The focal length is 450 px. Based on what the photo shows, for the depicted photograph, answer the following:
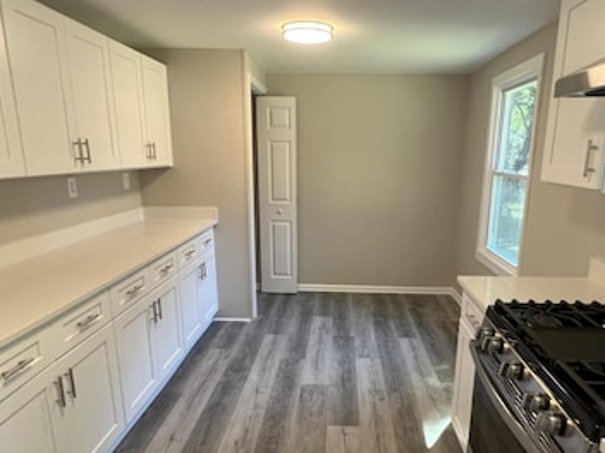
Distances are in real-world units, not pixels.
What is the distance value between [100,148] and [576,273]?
2.85 metres

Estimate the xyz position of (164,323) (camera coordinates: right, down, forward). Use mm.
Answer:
(-891, 649, 2922)

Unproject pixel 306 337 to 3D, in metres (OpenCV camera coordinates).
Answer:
(0.05, 0.98, 3.83)

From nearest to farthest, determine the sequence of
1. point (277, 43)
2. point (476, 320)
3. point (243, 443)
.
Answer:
point (476, 320)
point (243, 443)
point (277, 43)

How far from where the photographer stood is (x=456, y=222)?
4.81 m

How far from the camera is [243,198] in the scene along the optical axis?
156 inches

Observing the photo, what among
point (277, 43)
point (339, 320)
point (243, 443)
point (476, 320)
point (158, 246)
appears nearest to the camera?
point (476, 320)

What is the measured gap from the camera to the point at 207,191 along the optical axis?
156 inches

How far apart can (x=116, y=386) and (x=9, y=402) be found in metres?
0.78

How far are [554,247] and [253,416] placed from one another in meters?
2.09

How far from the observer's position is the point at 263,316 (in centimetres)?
434

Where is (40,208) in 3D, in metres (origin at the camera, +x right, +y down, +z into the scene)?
(-1.51, -0.09, 2.71)

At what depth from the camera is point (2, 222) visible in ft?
7.98

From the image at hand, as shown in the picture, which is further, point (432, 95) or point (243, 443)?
point (432, 95)

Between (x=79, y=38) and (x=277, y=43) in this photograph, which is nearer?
(x=79, y=38)

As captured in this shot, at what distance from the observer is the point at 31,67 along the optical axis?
7.40 ft

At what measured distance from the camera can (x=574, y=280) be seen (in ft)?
7.10

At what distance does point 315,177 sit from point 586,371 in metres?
3.93

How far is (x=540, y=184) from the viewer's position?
2836mm

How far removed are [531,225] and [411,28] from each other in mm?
1516

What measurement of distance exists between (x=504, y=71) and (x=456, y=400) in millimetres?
2653

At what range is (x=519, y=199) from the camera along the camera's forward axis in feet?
11.2

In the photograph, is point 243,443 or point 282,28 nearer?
point 243,443
